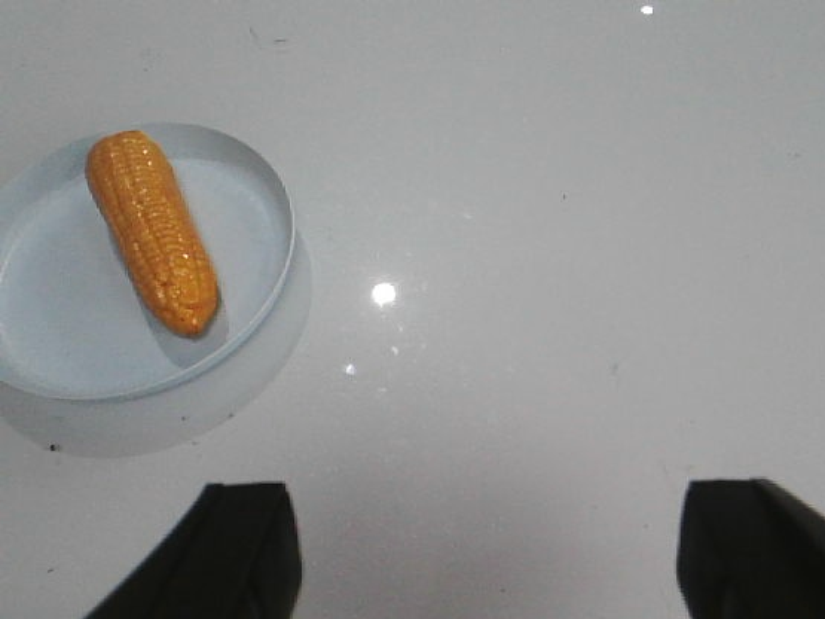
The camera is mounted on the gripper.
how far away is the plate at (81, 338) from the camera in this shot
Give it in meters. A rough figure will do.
0.40 meters, roughly.
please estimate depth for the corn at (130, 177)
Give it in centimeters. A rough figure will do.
It's about 40 centimeters away.
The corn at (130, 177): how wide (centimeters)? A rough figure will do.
I'd put it at 4 centimeters.
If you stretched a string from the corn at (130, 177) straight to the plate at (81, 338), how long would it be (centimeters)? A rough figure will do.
Around 9 centimeters, point to point.
